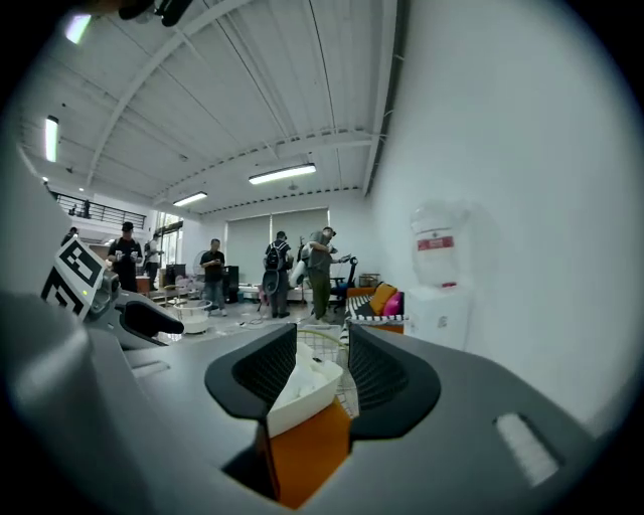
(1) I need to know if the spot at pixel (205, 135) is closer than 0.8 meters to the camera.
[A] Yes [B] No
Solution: B
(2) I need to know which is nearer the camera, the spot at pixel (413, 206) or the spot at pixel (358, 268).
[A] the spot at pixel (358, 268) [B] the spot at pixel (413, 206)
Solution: B
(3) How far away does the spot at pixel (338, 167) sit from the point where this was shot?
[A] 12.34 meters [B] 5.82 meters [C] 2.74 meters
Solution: C
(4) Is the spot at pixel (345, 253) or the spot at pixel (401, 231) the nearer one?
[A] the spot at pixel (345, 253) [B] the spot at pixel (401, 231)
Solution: B
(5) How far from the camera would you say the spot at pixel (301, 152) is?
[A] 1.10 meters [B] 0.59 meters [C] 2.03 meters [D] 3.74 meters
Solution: C
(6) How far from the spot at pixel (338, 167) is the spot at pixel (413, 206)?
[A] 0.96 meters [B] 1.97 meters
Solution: B
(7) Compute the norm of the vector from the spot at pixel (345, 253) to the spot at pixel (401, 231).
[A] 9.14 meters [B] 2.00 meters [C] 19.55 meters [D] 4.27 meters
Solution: B
